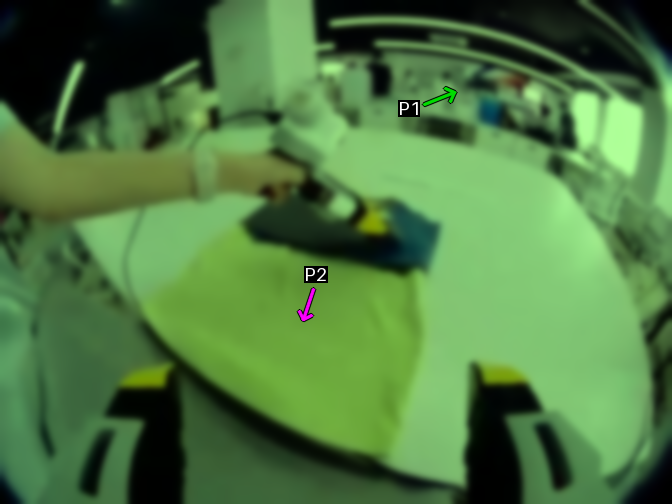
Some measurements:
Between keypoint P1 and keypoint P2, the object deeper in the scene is keypoint P1.
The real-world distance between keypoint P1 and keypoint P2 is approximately 253.0 cm.
